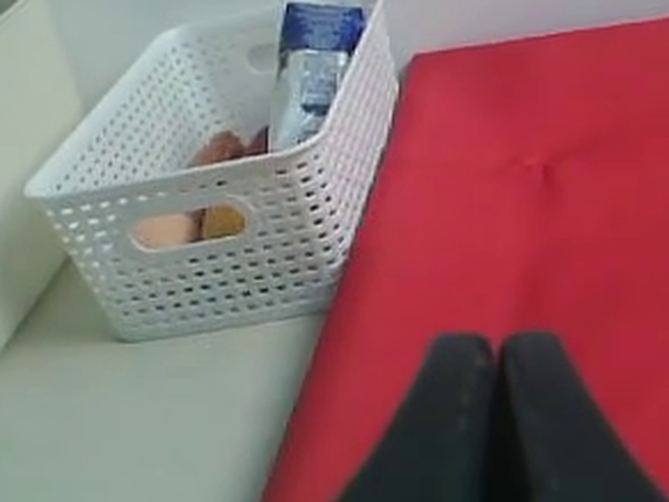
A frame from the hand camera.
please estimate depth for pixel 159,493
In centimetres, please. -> about 48.2 cm
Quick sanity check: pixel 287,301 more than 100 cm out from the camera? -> no
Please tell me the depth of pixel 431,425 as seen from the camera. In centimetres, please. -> about 9.7 cm
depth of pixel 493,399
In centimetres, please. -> about 10.1 cm
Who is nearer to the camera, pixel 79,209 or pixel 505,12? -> pixel 79,209
